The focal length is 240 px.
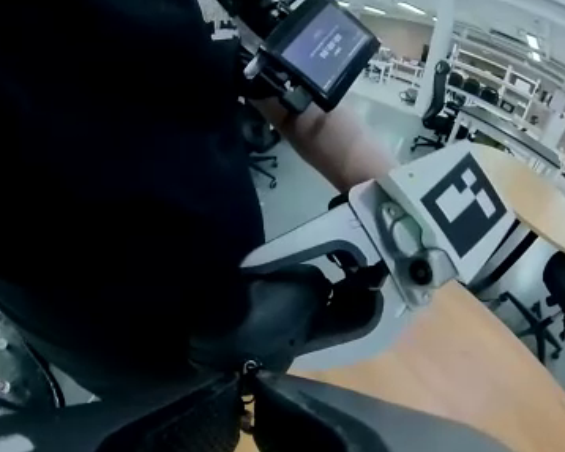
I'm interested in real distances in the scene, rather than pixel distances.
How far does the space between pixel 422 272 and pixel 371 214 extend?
0.05 m

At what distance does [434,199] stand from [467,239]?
35mm

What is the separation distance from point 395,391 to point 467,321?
0.900ft

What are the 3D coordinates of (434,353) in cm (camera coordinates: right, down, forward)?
(33.5, 25.9, 43.4)

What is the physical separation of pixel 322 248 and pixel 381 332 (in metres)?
0.07

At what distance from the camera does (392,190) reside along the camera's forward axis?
0.15m

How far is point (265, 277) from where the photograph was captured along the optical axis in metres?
0.16

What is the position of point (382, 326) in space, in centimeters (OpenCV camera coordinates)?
(7.3, 7.0, 15.8)

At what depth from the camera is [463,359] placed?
1.386 feet

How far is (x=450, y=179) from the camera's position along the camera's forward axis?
0.14m

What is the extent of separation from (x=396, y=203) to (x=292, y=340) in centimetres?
11.2

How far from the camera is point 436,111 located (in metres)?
2.61

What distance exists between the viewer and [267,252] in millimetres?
159

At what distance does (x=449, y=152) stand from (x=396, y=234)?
6.2 centimetres

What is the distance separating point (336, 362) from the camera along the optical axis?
15.1 cm

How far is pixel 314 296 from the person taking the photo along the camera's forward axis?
0.527 ft

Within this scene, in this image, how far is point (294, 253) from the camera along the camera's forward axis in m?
0.16

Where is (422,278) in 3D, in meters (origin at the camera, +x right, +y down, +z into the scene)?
(0.094, 0.033, 0.149)
